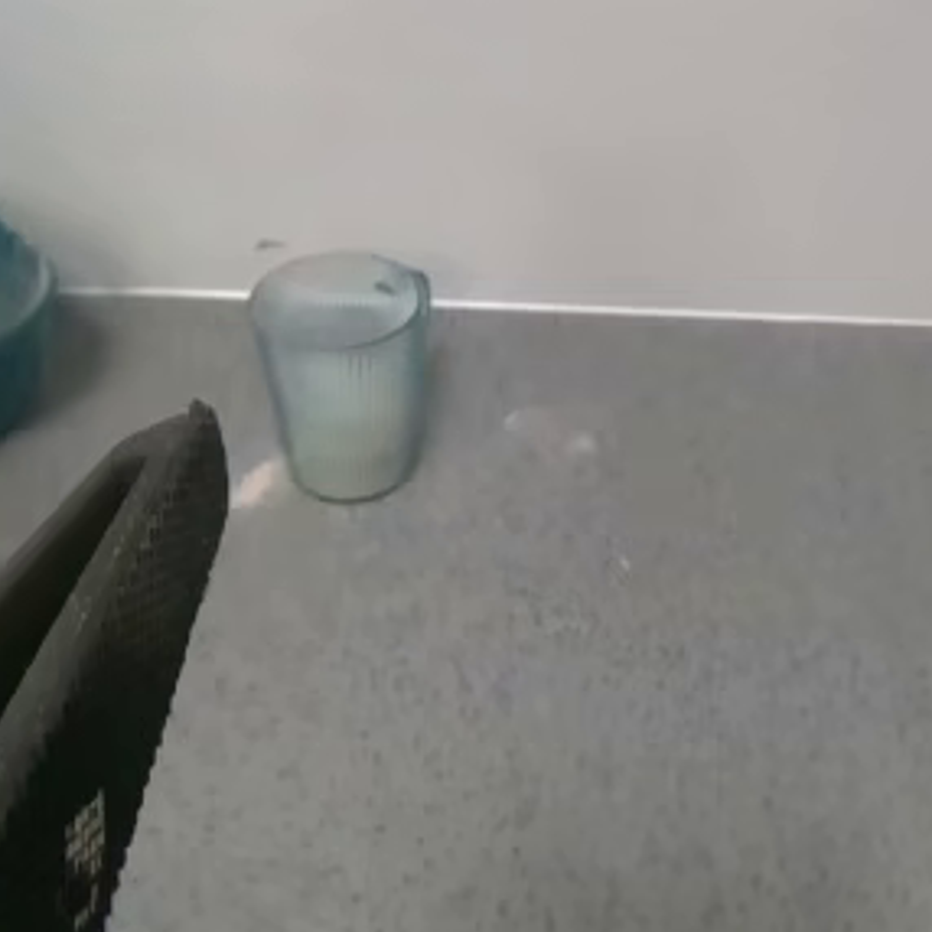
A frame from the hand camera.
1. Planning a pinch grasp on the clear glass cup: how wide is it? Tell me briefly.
Edge to edge, the clear glass cup spans 78 mm.
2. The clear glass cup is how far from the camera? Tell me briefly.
Relative to the camera, the clear glass cup sits at a depth of 563 mm.
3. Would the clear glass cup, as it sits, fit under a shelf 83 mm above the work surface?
No
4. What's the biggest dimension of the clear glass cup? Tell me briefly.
In real life, the clear glass cup is about 130 mm long.
